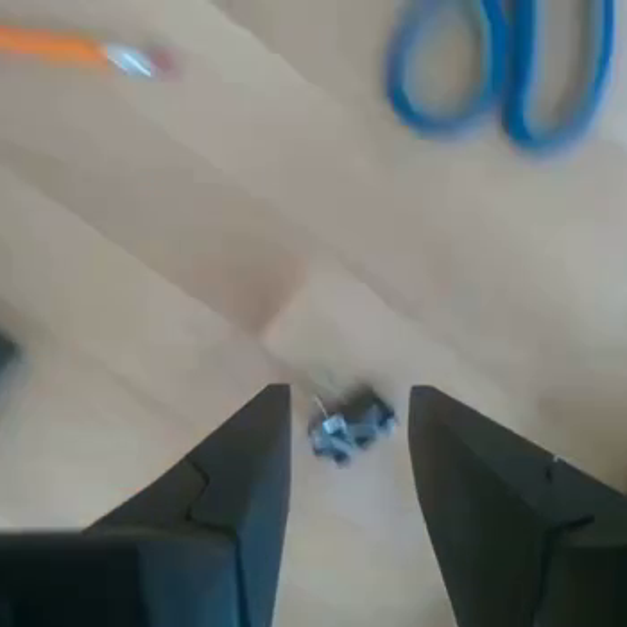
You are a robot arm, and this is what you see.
If the camera image were flipped horizontally, on which side of the blue-handled scissors would the binder clip appear, right or left?
right
If this photo were mirrored horizontally, which would appear on the right, the binder clip or the blue-handled scissors?
the binder clip
